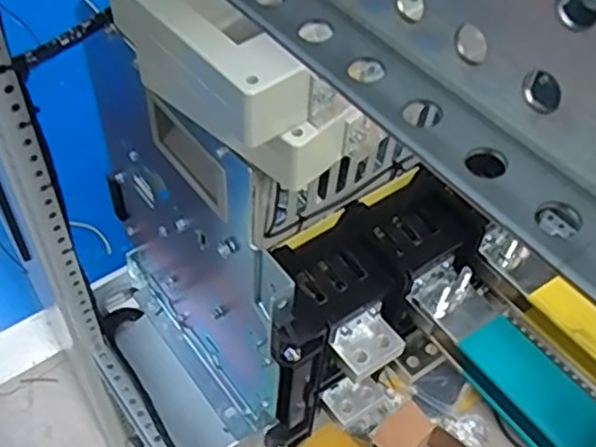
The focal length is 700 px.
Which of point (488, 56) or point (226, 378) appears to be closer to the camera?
point (488, 56)

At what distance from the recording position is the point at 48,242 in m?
0.71

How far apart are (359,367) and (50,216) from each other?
1.115 feet

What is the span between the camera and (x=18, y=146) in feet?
2.00

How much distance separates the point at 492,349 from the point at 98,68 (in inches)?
18.37

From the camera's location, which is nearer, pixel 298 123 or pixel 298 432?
pixel 298 123

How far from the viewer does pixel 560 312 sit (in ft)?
2.27

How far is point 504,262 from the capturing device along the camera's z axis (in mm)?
727

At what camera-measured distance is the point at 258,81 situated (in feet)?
1.39

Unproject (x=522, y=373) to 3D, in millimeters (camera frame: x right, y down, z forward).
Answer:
(206, 140, 656)

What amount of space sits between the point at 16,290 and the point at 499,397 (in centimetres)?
126.6

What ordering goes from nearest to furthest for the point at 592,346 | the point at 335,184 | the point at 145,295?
the point at 335,184
the point at 592,346
the point at 145,295

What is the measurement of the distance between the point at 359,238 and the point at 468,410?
95.1 centimetres

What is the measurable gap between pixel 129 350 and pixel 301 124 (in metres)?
0.52

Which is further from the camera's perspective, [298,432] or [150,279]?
[150,279]

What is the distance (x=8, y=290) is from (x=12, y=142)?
110.1cm

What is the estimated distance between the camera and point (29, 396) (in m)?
1.43

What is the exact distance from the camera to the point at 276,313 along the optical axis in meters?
0.57

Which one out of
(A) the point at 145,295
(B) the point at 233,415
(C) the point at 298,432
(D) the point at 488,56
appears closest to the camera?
(D) the point at 488,56

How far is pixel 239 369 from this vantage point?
826 mm

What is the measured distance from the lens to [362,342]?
2.225 feet

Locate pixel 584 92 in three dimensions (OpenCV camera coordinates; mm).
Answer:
(56, -26, 145)

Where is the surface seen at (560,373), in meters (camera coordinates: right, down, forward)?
(0.239, 0.138, 0.652)
